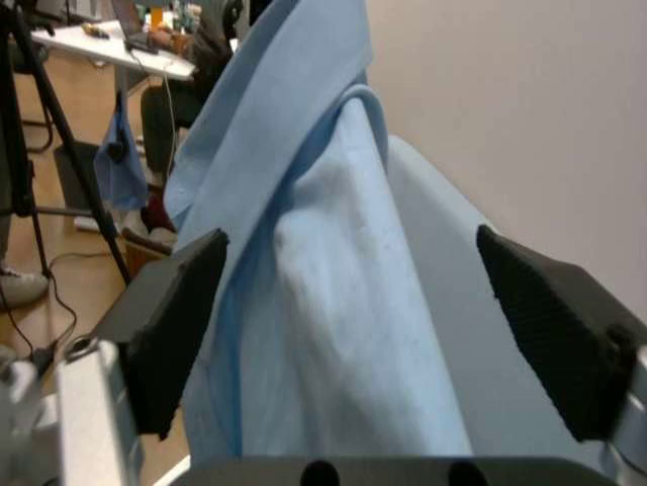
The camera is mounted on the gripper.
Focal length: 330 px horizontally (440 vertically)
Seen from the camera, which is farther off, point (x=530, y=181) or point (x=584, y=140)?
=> point (x=530, y=181)
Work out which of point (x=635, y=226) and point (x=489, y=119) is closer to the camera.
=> point (x=635, y=226)
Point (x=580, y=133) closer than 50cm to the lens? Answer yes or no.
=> no
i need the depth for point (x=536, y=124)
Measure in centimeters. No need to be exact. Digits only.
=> 81
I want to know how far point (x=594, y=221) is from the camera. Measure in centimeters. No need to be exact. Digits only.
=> 65
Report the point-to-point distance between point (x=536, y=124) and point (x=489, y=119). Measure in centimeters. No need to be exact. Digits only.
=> 16
